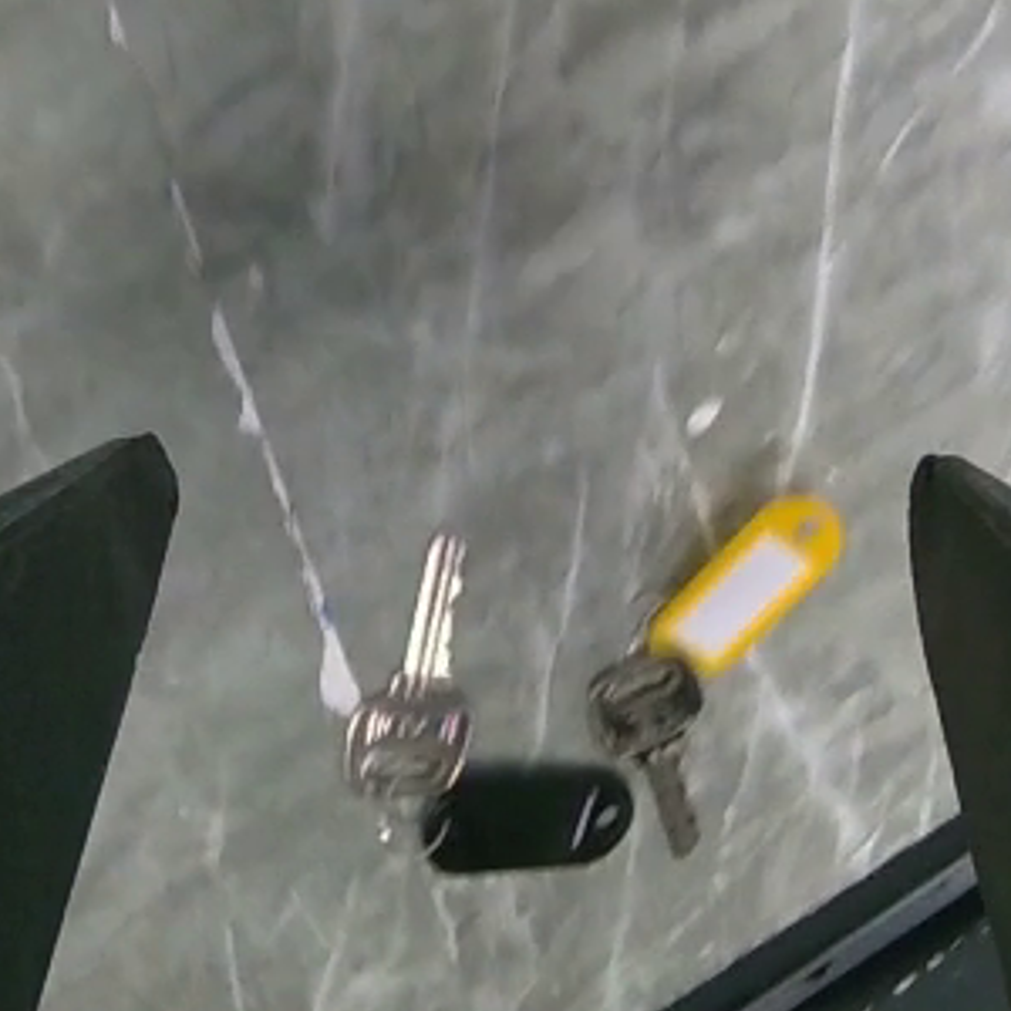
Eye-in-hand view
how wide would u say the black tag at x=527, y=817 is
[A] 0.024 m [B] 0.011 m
A
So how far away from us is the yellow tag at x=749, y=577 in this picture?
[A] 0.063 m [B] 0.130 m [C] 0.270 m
C
